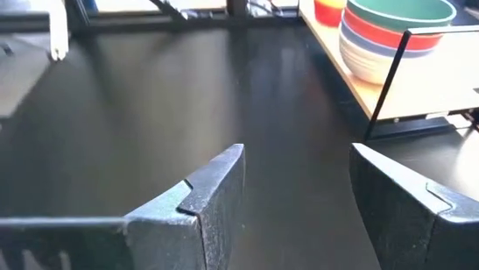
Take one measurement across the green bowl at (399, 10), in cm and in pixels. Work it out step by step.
Actual size ~ 13.6 cm
Edge pixels: (348, 1), (452, 20)
Size in the image = sqrt((452 - 348)**2 + (20 - 1)**2) = 106 px
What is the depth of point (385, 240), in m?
0.082
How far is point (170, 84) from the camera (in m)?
0.525
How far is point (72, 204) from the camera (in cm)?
34.0
